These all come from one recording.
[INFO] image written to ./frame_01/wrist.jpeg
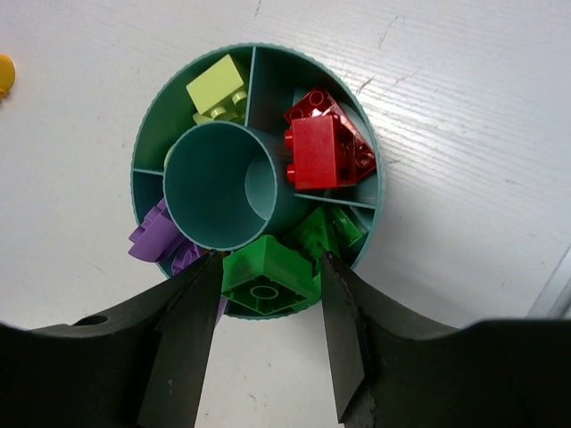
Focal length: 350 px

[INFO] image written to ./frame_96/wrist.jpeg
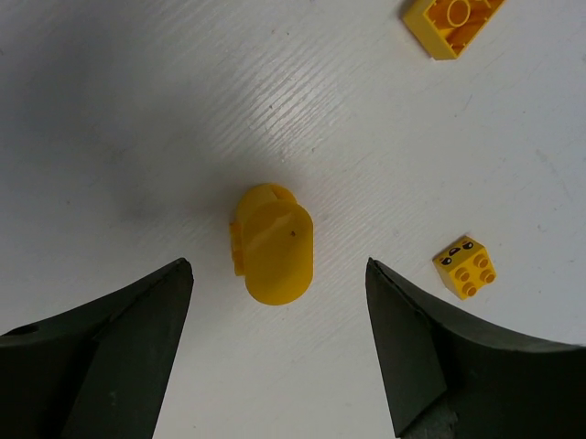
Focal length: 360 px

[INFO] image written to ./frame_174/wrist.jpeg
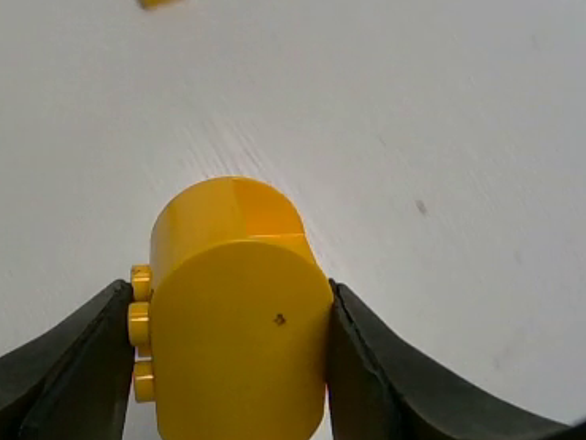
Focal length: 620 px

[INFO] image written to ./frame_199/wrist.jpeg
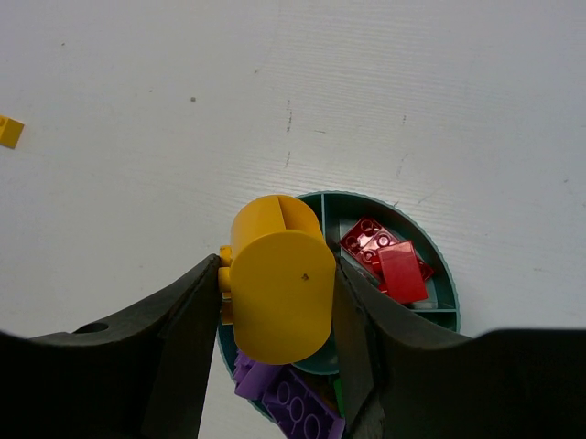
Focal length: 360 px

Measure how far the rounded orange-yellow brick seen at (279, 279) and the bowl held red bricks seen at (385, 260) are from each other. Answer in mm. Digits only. 83
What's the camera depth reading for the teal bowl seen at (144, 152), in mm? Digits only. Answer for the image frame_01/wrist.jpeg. 214
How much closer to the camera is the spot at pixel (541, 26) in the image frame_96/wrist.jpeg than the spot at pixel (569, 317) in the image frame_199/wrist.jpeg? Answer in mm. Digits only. 48
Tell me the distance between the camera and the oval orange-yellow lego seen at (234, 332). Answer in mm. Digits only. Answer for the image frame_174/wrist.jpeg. 128
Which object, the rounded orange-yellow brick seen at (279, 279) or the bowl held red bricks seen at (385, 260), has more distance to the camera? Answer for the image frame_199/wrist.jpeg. bowl held red bricks
